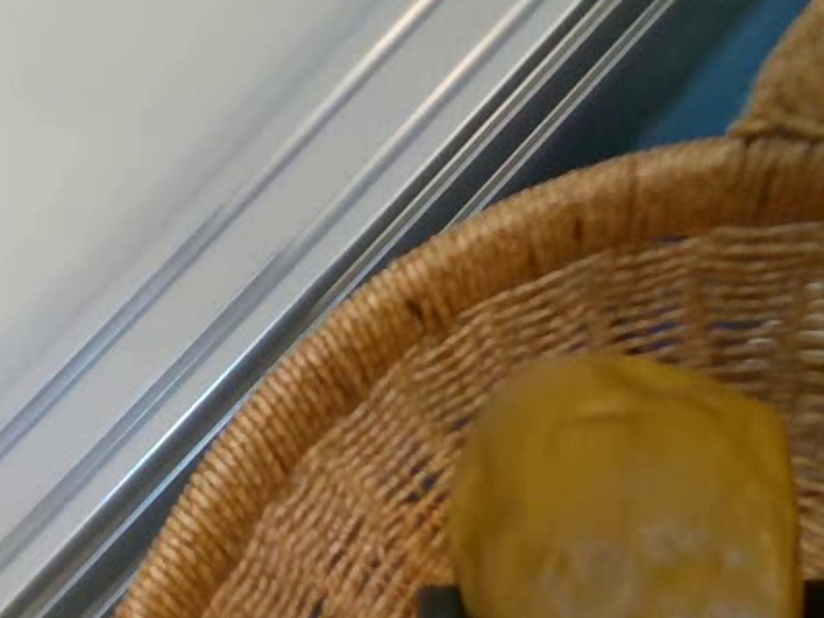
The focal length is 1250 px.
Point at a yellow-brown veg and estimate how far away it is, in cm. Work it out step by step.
Location: (628, 569)
Opposite edges: (461, 597), (802, 597)
Apparent size = 802 − 461 = 341 px
Real size ≈ 4.4 cm
Depth = focal length × real size / apparent size = 1250 × 4.4 / 341 = 16.1 cm
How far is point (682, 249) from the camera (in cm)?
29.1
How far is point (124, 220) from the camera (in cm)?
43.7
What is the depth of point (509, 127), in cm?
43.5
